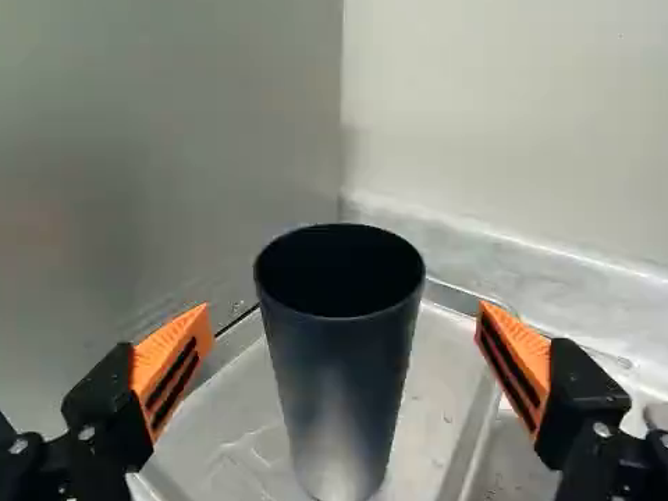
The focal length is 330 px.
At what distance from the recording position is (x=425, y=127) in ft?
1.271

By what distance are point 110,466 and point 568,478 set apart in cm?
12.7

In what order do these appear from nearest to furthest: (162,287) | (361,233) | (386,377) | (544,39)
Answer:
(386,377) < (361,233) < (162,287) < (544,39)

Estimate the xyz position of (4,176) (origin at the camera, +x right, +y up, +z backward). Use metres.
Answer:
(-0.158, 0.036, -0.159)

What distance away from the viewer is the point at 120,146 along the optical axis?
0.197 m

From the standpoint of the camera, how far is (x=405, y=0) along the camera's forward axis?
0.343m

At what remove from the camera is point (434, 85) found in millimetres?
363

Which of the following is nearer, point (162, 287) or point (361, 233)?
point (361, 233)

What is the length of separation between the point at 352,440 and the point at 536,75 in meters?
0.351

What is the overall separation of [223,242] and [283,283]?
0.370 ft

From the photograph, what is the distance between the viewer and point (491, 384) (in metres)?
0.293

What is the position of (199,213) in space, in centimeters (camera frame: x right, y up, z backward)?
(-10.3, 2.9, -25.8)

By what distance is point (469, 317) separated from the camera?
1.236 feet

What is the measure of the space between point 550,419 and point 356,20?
427 mm

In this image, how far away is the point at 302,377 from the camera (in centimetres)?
15.9

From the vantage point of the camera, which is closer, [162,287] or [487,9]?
[162,287]

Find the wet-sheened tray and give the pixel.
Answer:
(231, 454)

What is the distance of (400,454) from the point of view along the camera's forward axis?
0.256m
